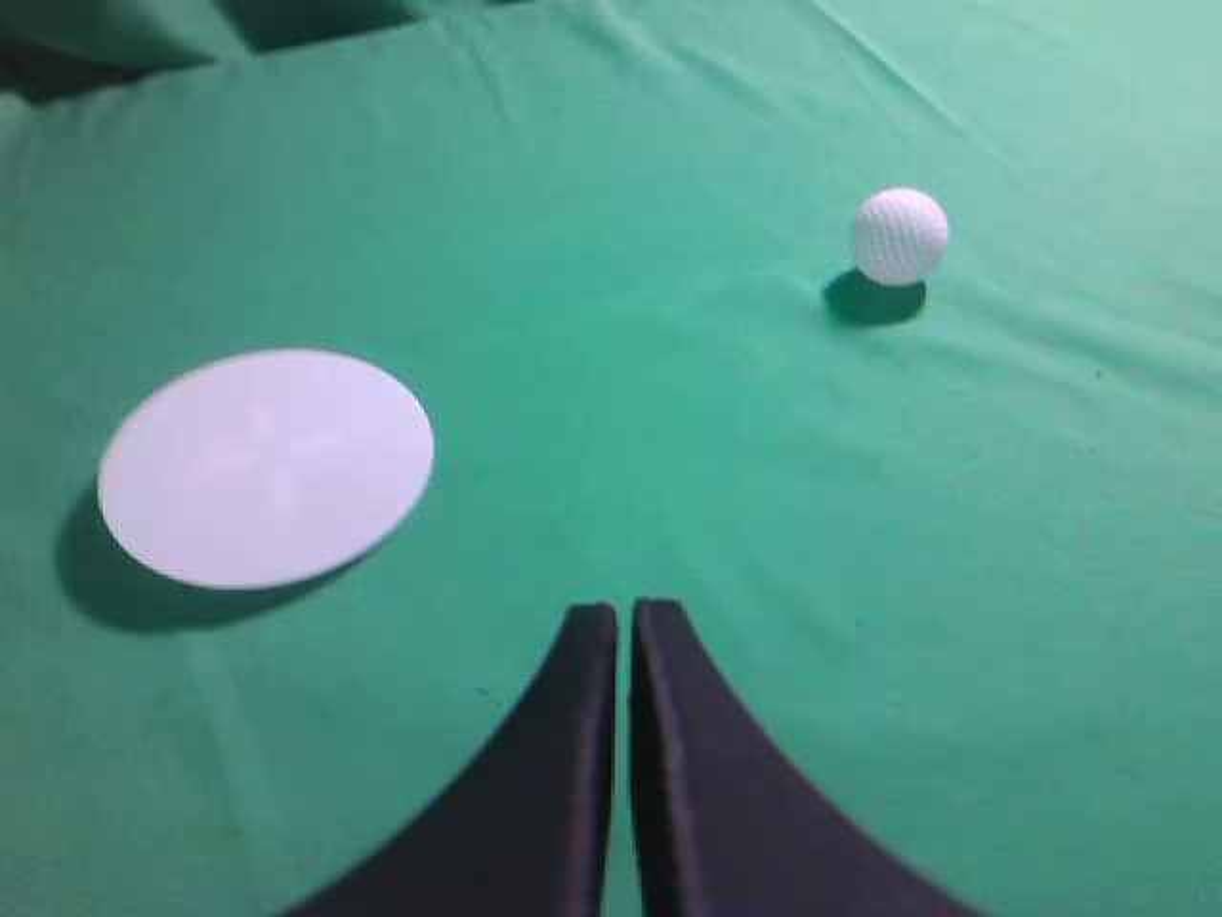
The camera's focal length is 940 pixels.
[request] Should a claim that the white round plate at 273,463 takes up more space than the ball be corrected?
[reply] no
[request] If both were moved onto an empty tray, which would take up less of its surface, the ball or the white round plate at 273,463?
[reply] the ball
